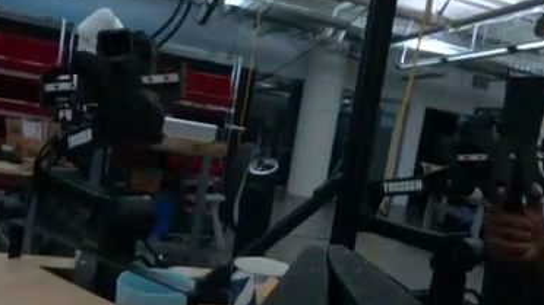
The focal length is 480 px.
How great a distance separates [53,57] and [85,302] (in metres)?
4.416

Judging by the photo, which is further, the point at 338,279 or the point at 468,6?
the point at 468,6

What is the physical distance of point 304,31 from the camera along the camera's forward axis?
211.51 inches

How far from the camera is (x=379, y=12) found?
781mm

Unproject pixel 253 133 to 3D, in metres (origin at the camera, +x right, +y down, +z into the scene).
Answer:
(-0.189, -0.193, 5.057)

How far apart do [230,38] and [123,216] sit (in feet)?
15.258

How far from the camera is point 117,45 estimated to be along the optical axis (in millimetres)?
636

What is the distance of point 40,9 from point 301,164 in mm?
2973

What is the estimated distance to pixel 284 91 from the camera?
522.3 cm

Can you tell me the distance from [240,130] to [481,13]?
250.8cm

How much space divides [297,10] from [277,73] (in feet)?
2.294

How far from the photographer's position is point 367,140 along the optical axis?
2.589 feet

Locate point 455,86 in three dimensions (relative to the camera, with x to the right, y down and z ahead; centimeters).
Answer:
(193.5, -68.9, 497.8)

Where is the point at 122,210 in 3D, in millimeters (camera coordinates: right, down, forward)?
(-218, 86, 692)

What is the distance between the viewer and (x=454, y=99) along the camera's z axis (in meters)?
4.965

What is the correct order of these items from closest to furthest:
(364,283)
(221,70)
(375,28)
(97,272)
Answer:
1. (364,283)
2. (97,272)
3. (375,28)
4. (221,70)

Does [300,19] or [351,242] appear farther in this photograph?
[300,19]

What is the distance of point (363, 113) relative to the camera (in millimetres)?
785

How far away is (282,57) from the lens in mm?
5282

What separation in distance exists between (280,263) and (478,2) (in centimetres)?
448.1

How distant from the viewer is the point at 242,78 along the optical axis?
16.358 feet

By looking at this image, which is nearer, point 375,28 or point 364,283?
point 364,283

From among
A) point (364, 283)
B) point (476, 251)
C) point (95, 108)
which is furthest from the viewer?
point (476, 251)
